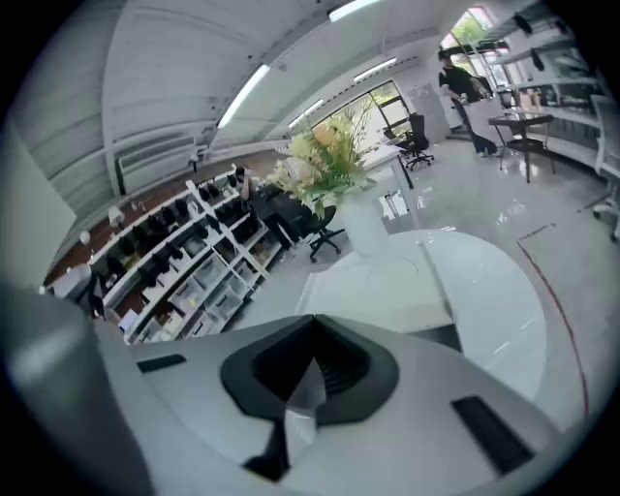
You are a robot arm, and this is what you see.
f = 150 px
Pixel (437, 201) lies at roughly 138.3 centimetres from the camera.
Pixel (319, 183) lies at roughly 19.9 centimetres from the camera.
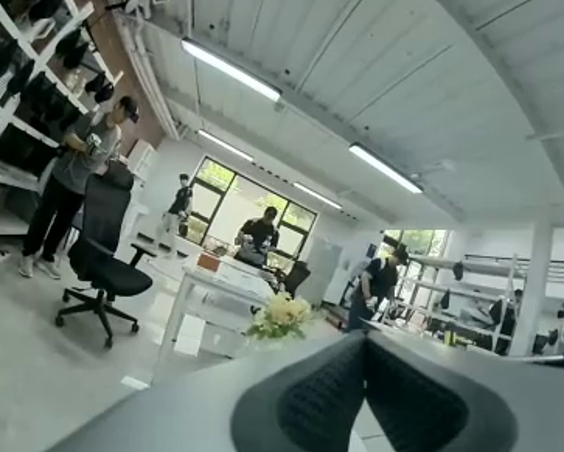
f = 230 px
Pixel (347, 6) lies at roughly 131.0 centimetres from the camera.
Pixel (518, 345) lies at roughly 159.0 centimetres from the camera.
